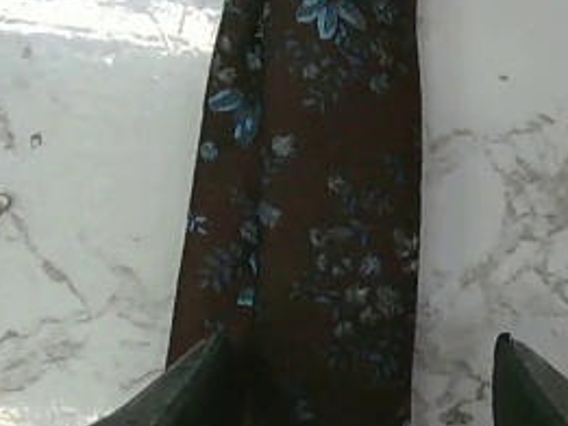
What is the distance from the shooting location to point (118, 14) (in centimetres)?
16.7

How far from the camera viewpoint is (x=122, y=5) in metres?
0.167

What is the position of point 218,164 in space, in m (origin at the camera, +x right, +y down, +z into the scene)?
(-0.012, -0.009, 0.161)

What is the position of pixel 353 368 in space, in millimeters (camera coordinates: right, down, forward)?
(13, 28, 154)

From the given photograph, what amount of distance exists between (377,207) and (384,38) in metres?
0.031

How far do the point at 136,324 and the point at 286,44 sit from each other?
0.061 metres

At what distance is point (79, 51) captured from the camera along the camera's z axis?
0.167 m

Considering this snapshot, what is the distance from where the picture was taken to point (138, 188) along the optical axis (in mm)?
167

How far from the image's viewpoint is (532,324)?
0.170 metres

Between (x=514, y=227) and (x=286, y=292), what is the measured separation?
50 millimetres

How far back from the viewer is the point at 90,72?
167mm

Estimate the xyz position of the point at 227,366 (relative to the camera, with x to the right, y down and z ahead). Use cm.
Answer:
(-1.0, 2.7, 15.0)

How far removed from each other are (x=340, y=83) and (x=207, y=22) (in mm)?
31

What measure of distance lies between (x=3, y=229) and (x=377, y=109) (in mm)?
74

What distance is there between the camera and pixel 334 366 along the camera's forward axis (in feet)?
0.504

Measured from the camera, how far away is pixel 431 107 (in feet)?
0.555

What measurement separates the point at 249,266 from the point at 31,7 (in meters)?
0.064

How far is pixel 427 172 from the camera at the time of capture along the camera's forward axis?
0.169 meters
